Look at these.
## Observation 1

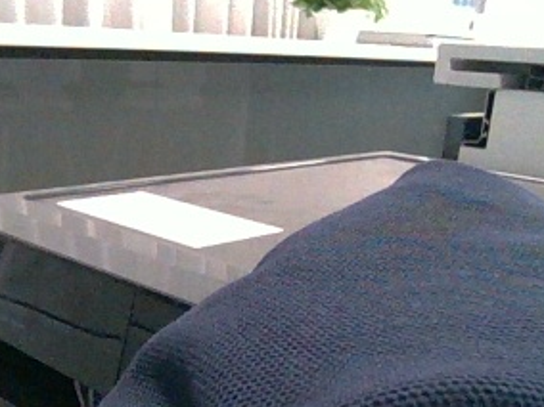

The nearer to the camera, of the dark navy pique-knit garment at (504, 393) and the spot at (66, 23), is the dark navy pique-knit garment at (504, 393).
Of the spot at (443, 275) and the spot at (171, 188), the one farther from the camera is the spot at (171, 188).
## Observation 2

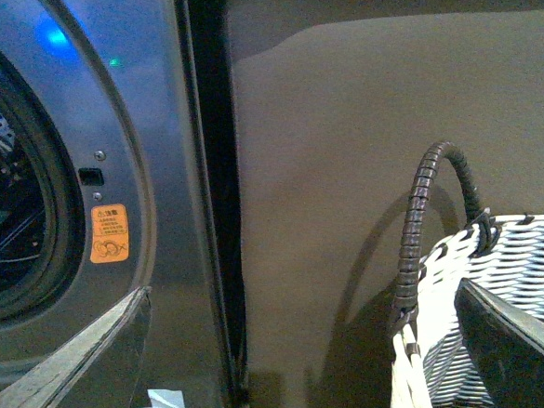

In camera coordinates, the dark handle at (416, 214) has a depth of 20.5 cm.
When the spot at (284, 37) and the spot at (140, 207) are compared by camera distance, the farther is the spot at (140, 207).
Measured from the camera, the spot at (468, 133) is 29.4 cm away.
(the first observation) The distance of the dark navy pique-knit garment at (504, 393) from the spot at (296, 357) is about 2.3 cm.
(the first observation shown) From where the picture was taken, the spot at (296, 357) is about 8.5 cm away.
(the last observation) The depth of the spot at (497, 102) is 28.2 cm.
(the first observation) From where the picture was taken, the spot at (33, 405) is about 37.0 cm away.
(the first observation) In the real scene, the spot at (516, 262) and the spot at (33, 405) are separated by 32.0 cm, point to point.
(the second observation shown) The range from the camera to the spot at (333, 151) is 30.4 cm.
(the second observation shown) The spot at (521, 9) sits 25.3 cm from the camera.
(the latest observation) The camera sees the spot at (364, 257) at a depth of 35.8 cm.
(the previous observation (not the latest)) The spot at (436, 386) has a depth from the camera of 7.2 cm.
